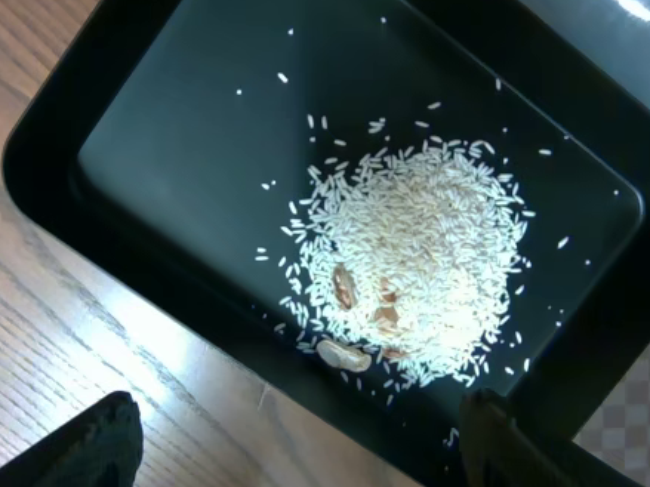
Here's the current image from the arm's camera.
the point at x=545, y=199 depth value - 247 mm
the point at x=236, y=289 or the point at x=505, y=453 farther away - the point at x=236, y=289
depth of the point at x=264, y=230 - 233 mm
camera range to the point at x=319, y=213 - 234 mm
measured distance the point at x=210, y=122 to the point at x=236, y=289 - 81 mm
distance from camera to the point at x=612, y=413 - 264 mm
the point at x=210, y=122 depth from viewpoint - 225 mm
the point at x=612, y=413 → the point at x=505, y=453 length - 240 mm
